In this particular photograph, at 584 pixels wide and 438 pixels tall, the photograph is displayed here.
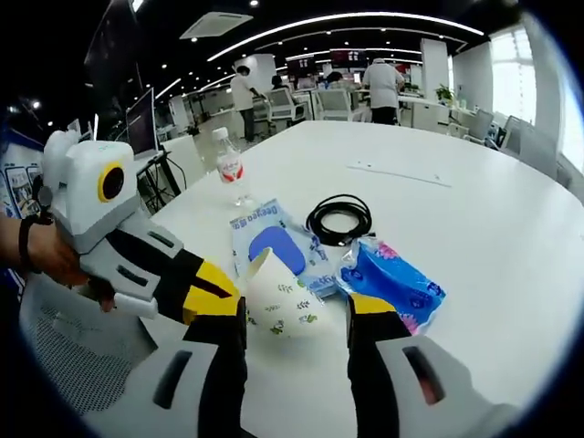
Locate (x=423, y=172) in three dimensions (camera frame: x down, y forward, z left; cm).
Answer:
(-11.6, 42.9, -34.8)

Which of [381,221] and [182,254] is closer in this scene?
[182,254]

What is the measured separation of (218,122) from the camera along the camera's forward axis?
467.5cm

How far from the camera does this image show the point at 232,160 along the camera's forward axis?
0.365m

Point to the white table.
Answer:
[475, 228]

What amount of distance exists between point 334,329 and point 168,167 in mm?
893

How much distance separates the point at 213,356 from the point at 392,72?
9.363 ft

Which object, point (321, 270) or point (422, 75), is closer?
point (321, 270)

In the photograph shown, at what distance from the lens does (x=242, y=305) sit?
0.311 ft

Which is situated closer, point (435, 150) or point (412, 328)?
point (412, 328)

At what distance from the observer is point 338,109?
2164 millimetres

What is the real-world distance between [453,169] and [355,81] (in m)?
2.865

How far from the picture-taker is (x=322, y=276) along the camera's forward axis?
0.791 ft

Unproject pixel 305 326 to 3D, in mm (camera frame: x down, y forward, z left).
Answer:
(83, 128, -8)

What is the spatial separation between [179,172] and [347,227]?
1982 mm

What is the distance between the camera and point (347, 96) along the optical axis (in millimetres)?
1955

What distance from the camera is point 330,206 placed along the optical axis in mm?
355

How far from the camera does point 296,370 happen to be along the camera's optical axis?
15.7 centimetres
